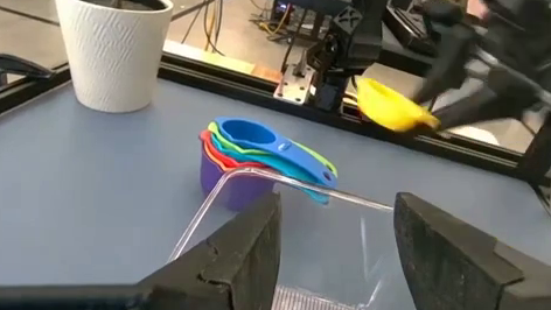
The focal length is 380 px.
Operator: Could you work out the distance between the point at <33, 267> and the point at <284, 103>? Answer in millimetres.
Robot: 404
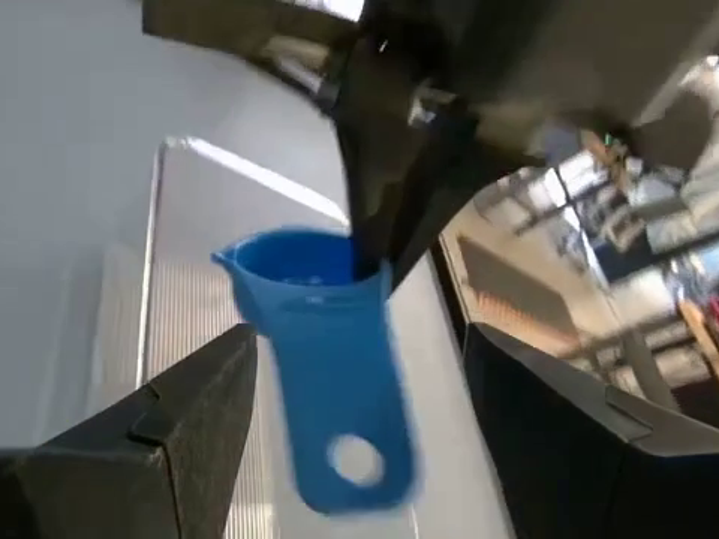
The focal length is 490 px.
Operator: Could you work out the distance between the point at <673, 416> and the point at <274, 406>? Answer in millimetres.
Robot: 320
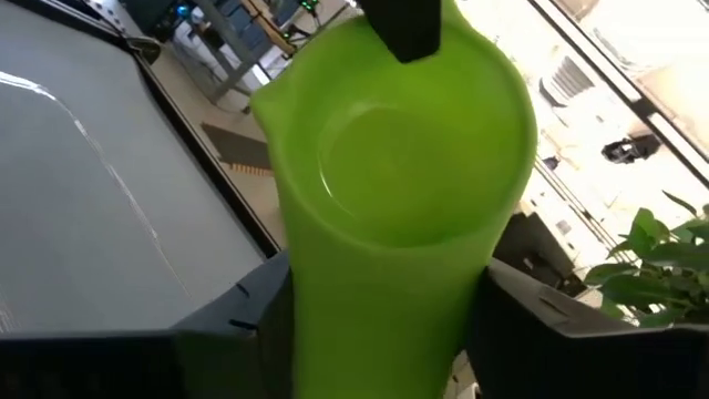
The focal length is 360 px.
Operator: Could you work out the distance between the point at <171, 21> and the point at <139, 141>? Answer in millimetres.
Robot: 3582
